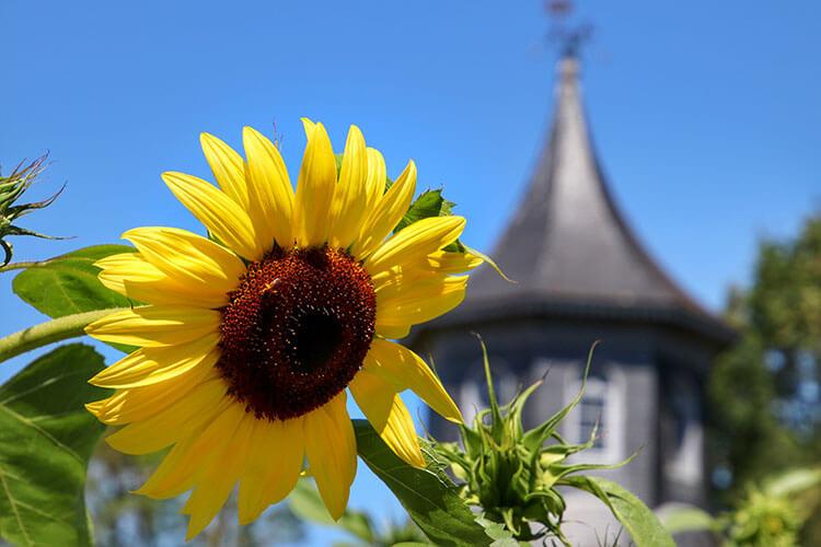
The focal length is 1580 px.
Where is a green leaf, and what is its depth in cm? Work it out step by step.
Pixel: (71, 284)
Edge pixels: (12, 283), (138, 302)
Size in the image = √((138 − 12)² + (302 − 283)²) = 127 px
Physical size ≈ 5.0 cm
Distance = focal length × physical size / size in the image = 1580 × 5.0 / 127 = 62.2 cm
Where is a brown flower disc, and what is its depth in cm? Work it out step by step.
Pixel: (296, 329)
Edge pixels: (247, 410), (344, 253)
Size in the image = √((344 − 247)² + (410 − 253)²) = 185 px
Physical size ≈ 6.7 cm
Distance = focal length × physical size / size in the image = 1580 × 6.7 / 185 = 57.2 cm
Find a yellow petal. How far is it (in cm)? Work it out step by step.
Pixel: (155, 325)
Edge pixels: (85, 330), (219, 322)
Size in the image = √((219 − 85)² + (330 − 322)²) = 134 px
Physical size ≈ 4.6 cm
Distance = focal length × physical size / size in the image = 1580 × 4.6 / 134 = 54.2 cm
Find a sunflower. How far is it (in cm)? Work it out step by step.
Pixel: (277, 326)
Edge pixels: (152, 497), (408, 162)
Size in the image = √((408 − 152)² + (497 − 162)²) = 422 px
Physical size ≈ 15.1 cm
Distance = focal length × physical size / size in the image = 1580 × 15.1 / 422 = 56.5 cm
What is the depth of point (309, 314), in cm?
58.7
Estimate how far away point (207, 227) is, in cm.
54.9
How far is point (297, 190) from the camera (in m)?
0.560
